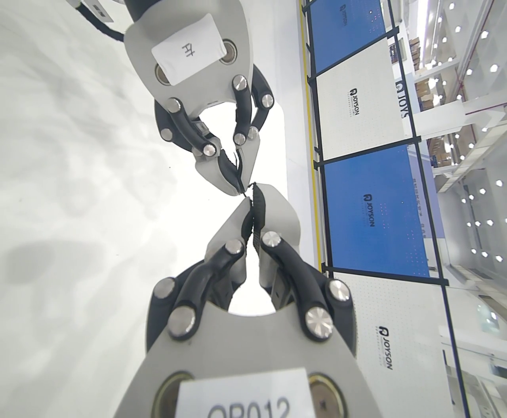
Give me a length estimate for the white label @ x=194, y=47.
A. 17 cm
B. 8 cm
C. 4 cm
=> C.
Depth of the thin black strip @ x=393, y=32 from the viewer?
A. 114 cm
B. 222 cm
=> B.
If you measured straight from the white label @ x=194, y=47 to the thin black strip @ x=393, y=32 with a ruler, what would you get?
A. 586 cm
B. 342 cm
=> B.
